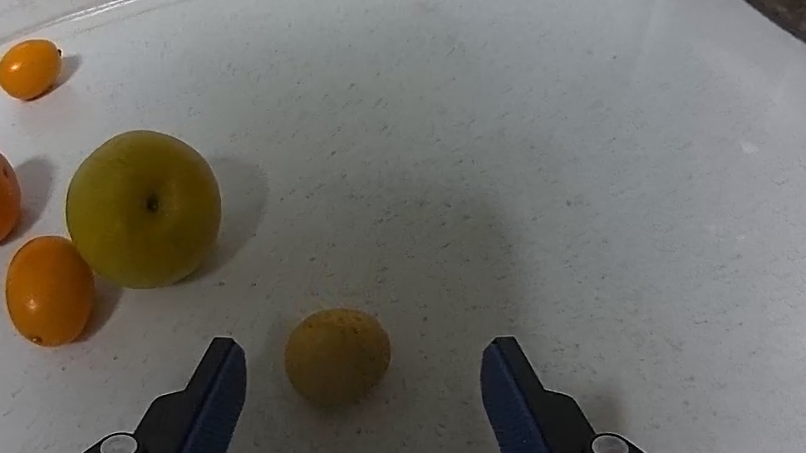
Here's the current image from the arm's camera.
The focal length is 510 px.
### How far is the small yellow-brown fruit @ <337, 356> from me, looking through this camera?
120 millimetres

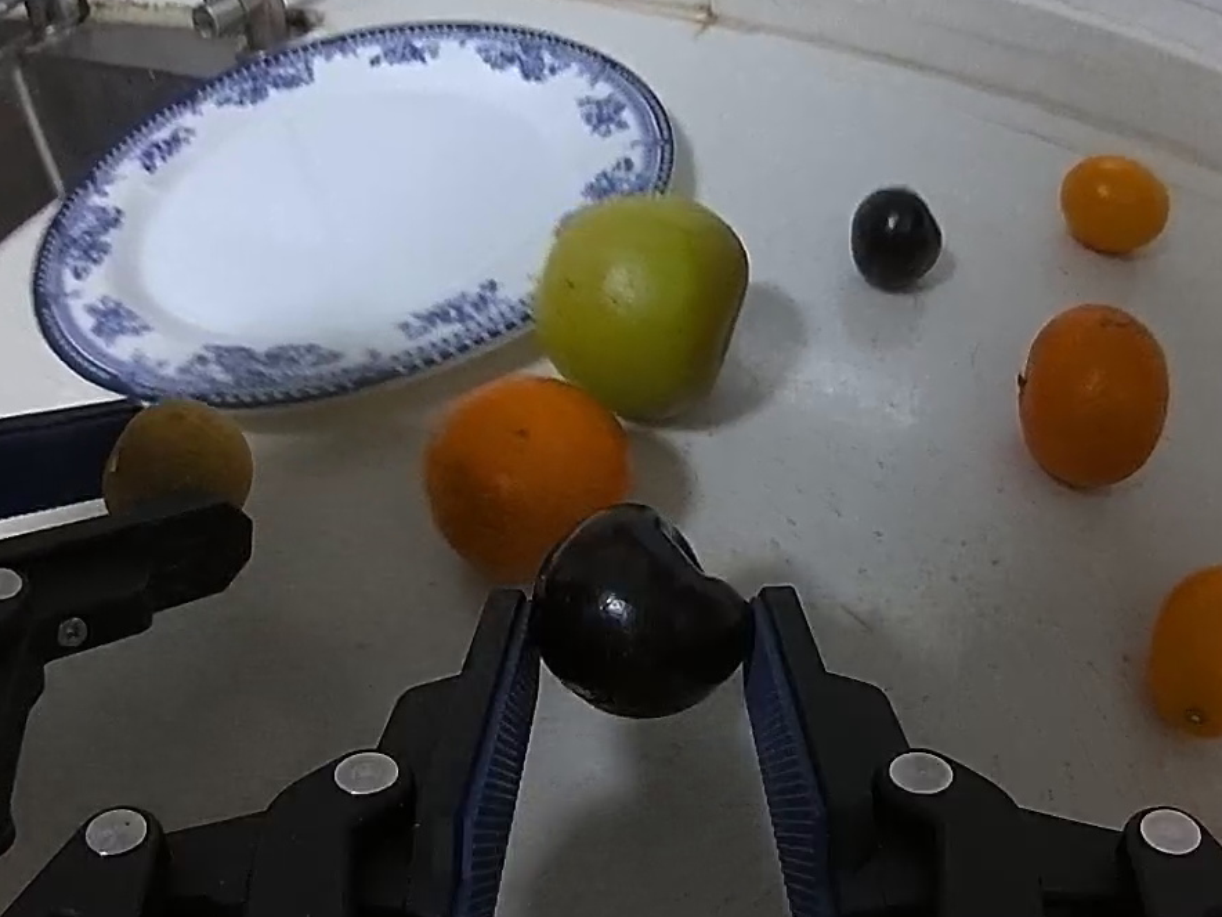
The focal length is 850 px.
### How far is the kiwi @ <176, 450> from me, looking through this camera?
129 millimetres

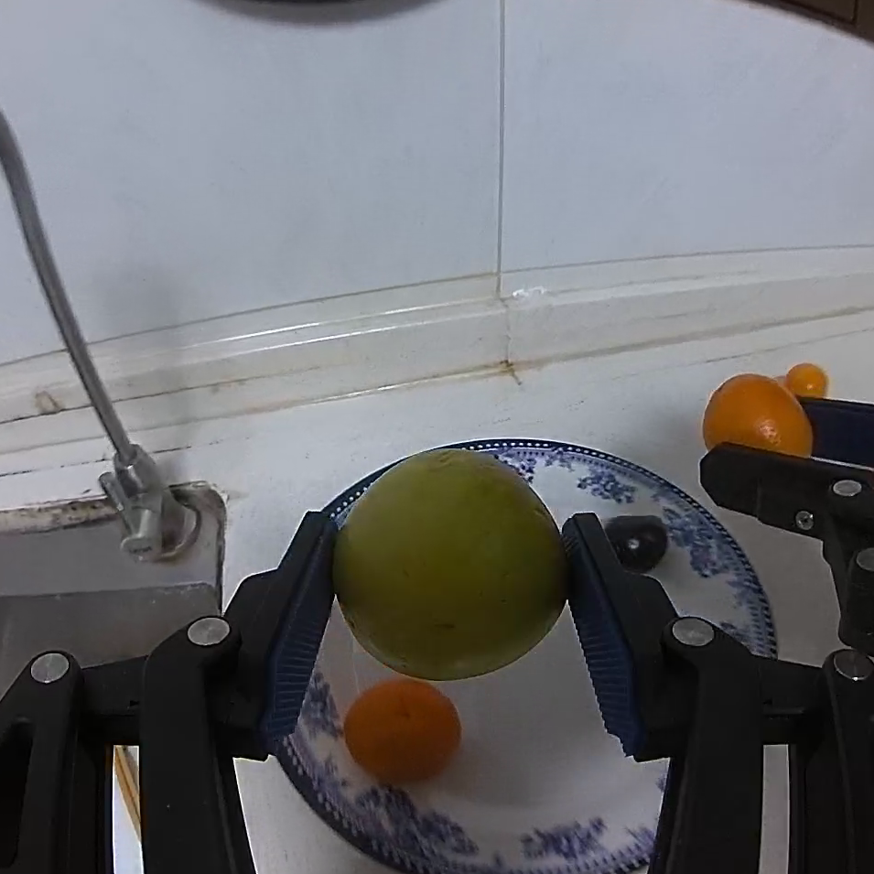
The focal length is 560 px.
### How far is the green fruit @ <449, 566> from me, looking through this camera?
91 millimetres

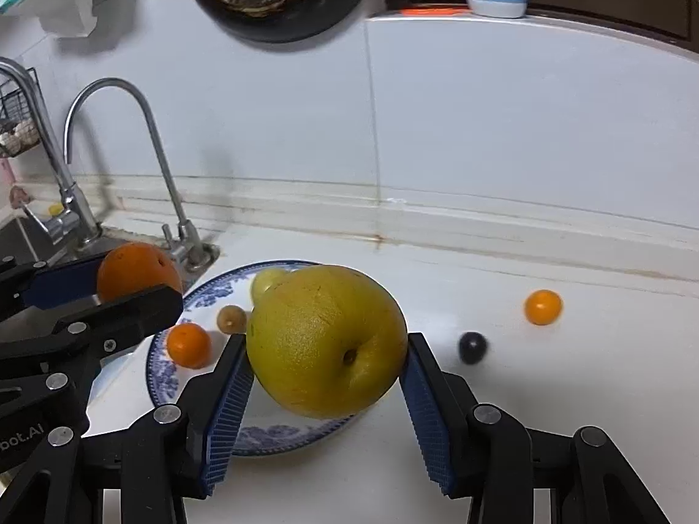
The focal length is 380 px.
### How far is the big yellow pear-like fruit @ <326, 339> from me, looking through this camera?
96 millimetres

